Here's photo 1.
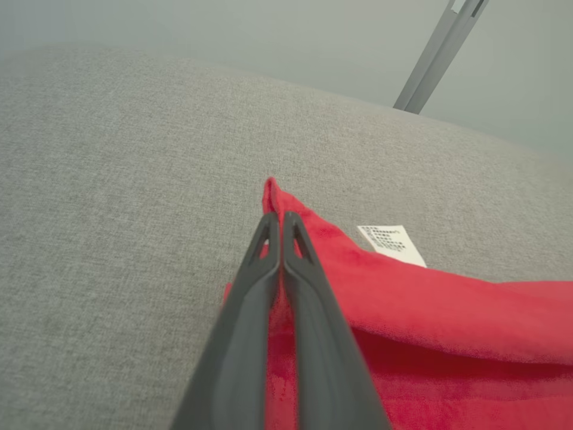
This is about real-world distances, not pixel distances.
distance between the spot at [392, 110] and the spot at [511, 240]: 8.4 inches
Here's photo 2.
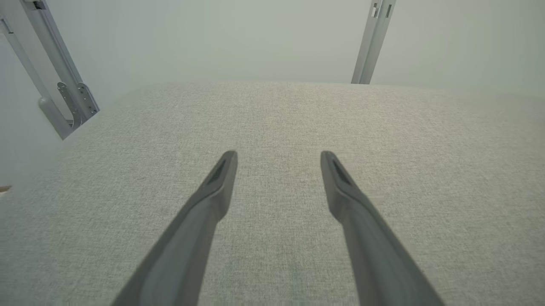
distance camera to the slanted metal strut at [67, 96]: 28.1 inches
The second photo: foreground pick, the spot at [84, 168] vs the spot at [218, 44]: The spot at [84, 168]
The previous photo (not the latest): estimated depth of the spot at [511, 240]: 9.1 inches
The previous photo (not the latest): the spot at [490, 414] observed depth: 5.6 inches
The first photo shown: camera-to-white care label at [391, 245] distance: 7.7 inches
